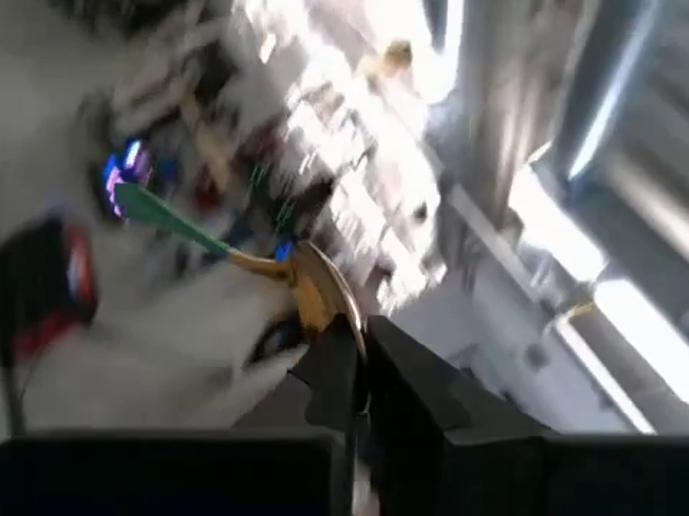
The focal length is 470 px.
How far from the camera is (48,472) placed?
0.03 m

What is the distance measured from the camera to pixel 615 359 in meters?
3.23

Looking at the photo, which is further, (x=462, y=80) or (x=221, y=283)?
(x=221, y=283)

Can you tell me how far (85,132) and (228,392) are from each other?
250.1 centimetres

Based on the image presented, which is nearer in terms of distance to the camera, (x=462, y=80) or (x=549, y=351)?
(x=462, y=80)

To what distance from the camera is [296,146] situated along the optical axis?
3.93 m

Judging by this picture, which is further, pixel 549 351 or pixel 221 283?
pixel 221 283

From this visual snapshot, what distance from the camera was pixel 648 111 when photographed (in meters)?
2.18

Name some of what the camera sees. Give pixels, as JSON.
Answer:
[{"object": "spoon", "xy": [267, 267]}]

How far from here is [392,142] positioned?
411.0cm

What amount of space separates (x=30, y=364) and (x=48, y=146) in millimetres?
1887

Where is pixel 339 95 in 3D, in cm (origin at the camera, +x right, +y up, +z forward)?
(-4.9, 140.8, 403.0)

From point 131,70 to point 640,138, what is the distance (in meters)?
3.98

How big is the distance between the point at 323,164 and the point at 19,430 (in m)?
2.97

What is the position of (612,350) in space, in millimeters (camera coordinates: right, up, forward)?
(1811, -627, 3261)

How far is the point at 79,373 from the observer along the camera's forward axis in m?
2.10

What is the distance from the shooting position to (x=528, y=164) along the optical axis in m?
2.89

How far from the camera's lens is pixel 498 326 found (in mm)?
4759
